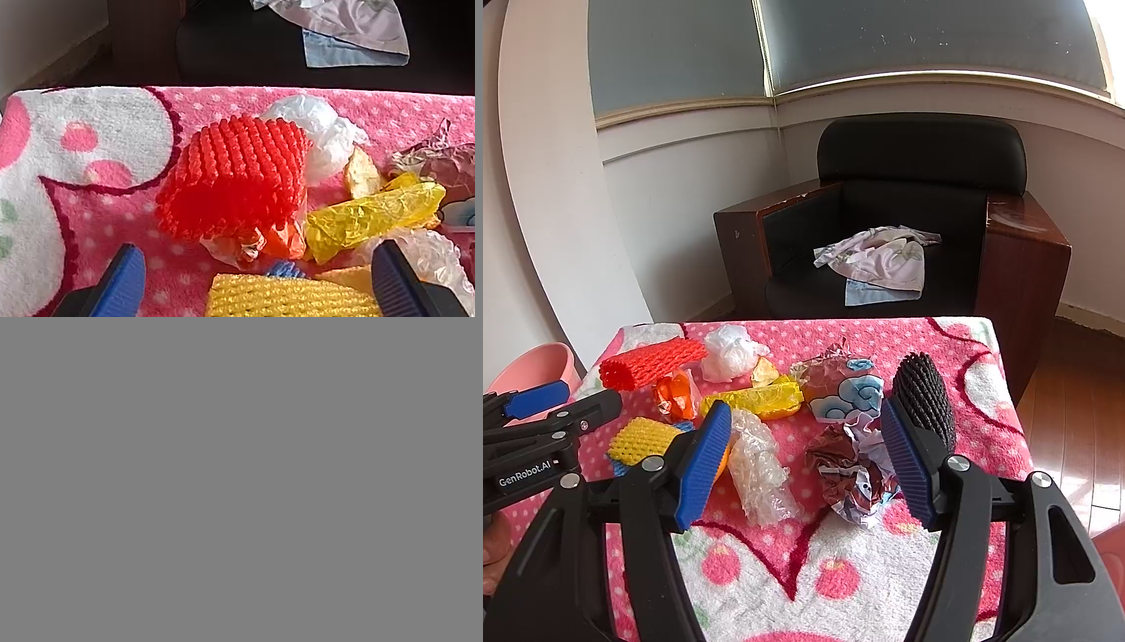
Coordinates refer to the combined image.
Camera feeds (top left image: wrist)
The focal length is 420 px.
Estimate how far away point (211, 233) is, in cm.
16.2
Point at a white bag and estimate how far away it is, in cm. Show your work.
Location: (317, 122)
Edges: (291, 96), (343, 167)
Size in the image = √((343 - 291)² + (167 - 96)²) = 88 px
True size ≈ 5.5 cm
Distance = focal length × true size / size in the image = 420 × 5.5 / 88 = 26.2 cm
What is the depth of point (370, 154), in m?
0.31
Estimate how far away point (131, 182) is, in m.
0.27
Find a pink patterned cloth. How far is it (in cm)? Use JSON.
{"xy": [73, 197], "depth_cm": 25.6}
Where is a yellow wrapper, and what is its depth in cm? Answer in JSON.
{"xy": [372, 219], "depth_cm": 23.1}
